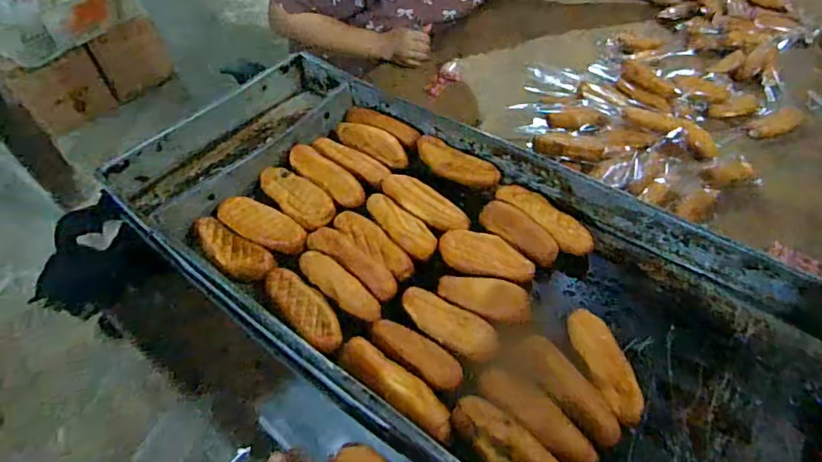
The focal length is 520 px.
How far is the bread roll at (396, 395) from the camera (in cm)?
51.8
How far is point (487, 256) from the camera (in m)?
0.631
